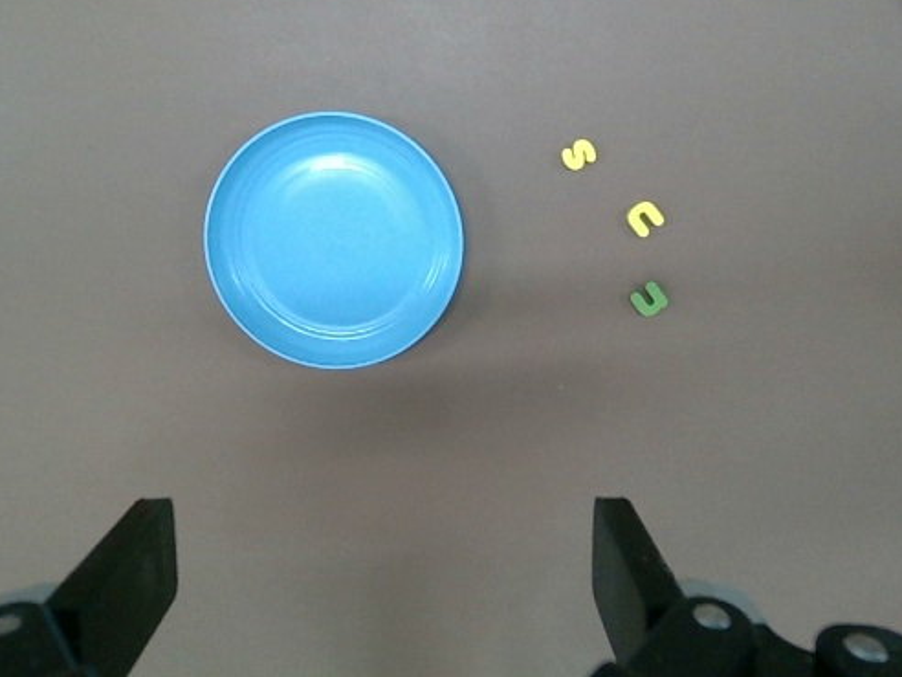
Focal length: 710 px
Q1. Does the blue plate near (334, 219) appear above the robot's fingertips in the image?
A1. Yes.

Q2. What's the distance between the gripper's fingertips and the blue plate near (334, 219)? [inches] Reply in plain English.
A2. Distance from the fingertips to the blue plate near (334, 219): 16.0 inches.

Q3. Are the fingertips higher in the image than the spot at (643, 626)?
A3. Yes.

